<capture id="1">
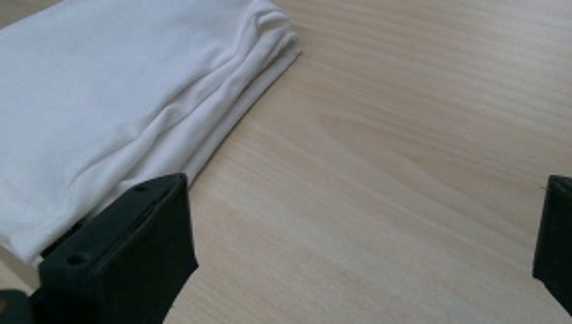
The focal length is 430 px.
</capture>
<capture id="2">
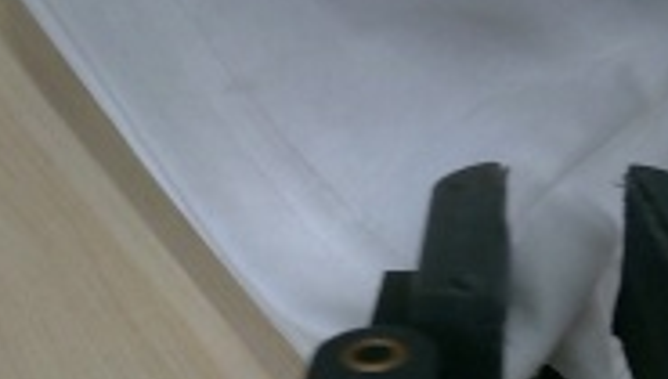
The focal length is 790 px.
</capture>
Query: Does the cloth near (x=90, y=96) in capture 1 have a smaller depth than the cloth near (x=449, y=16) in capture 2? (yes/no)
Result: No
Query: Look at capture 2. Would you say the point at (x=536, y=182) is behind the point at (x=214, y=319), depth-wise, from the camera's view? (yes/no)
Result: No
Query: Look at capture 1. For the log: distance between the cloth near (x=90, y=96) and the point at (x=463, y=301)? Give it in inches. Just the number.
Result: 7.9
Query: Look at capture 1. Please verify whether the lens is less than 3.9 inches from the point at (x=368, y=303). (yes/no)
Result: No
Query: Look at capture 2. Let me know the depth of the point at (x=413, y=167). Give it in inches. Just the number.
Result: 4.9
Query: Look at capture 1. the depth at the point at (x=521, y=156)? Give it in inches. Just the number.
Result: 7.3
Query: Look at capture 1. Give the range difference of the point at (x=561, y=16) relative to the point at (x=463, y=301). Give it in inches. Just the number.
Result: 3.1
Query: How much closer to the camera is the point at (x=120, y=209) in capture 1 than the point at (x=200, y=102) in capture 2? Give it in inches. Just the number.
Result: 2.3
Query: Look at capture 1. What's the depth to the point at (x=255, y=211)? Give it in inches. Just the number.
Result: 7.7
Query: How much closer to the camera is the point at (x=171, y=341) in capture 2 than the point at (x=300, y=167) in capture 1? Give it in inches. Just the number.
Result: 2.1
